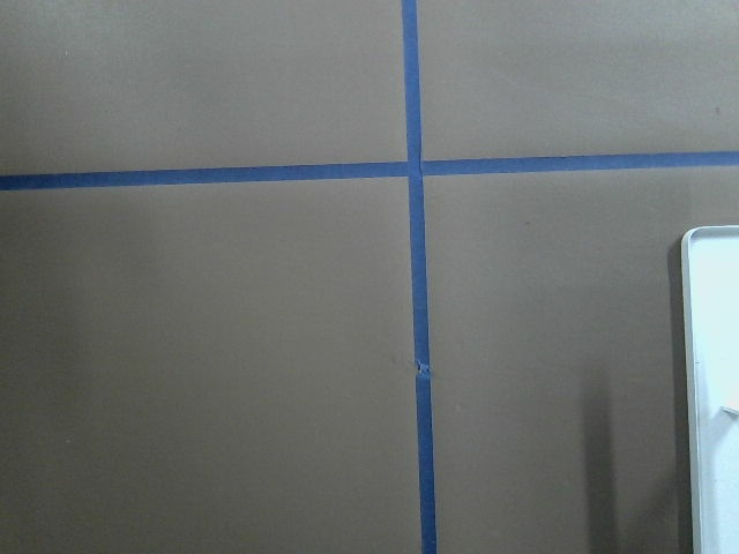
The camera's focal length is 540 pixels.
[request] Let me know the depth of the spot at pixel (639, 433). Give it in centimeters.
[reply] Its depth is about 35.3 cm.
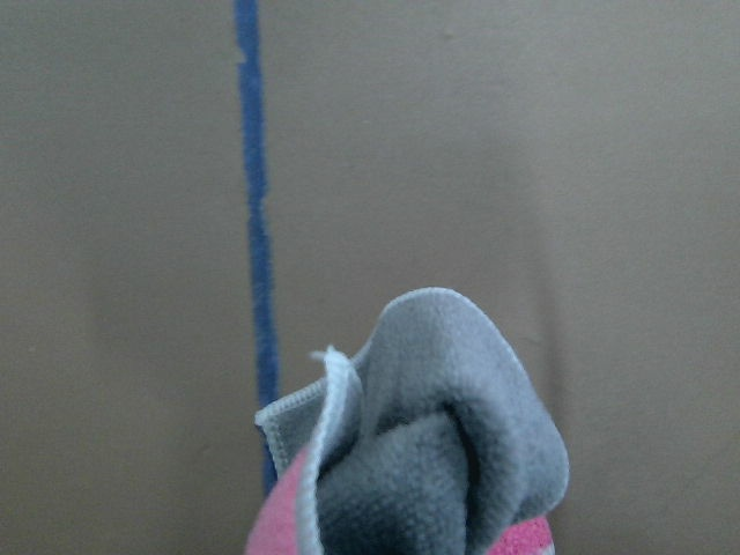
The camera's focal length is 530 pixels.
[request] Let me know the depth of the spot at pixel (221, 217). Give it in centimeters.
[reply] Its depth is about 21.7 cm.
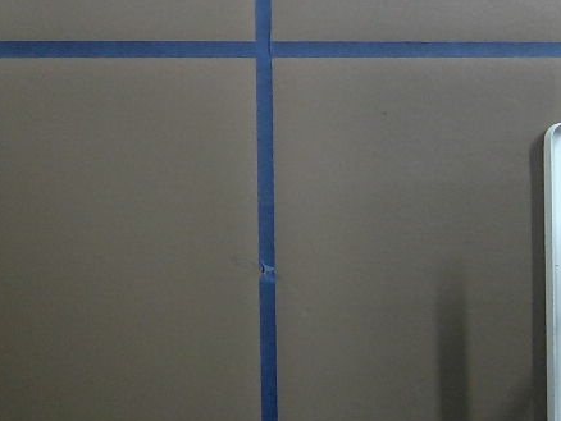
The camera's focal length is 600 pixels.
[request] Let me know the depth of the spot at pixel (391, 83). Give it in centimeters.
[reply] Its depth is about 36.1 cm.
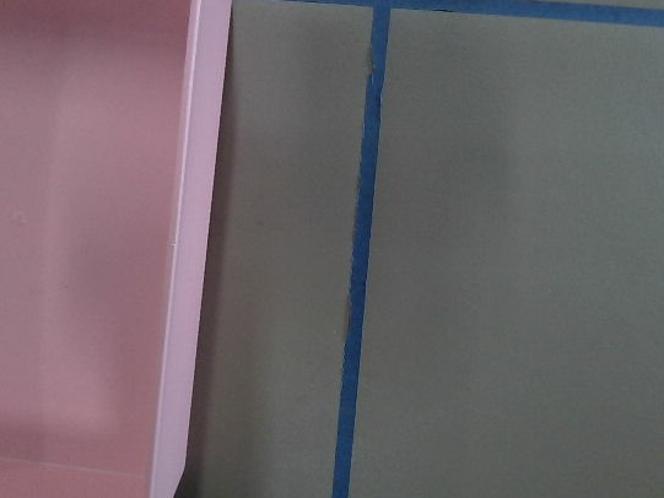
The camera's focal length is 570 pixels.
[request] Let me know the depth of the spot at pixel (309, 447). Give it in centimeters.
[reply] Its depth is about 35.5 cm.
